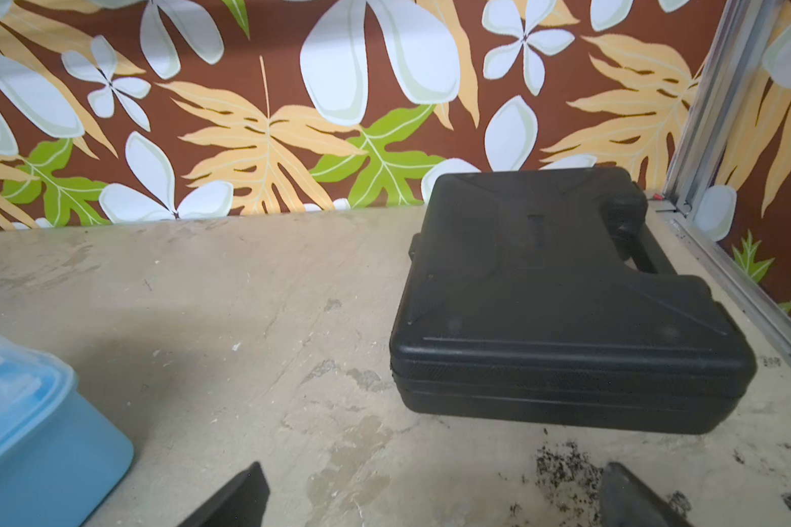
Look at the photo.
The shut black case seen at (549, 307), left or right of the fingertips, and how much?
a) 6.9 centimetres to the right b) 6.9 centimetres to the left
a) 6.9 centimetres to the right
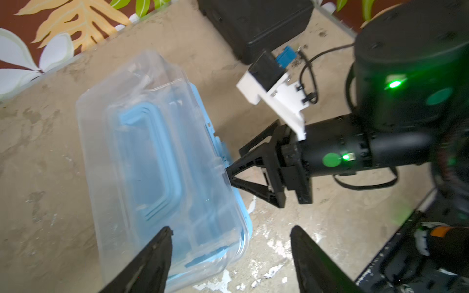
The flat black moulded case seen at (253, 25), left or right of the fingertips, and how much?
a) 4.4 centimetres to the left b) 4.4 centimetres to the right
b) 4.4 centimetres to the right
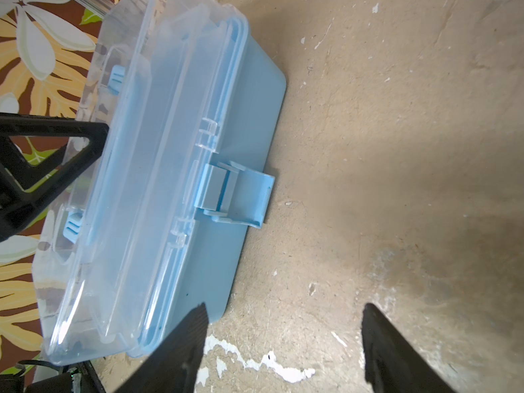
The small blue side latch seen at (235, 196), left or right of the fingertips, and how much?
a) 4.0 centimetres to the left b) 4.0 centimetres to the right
a) 4.0 centimetres to the left
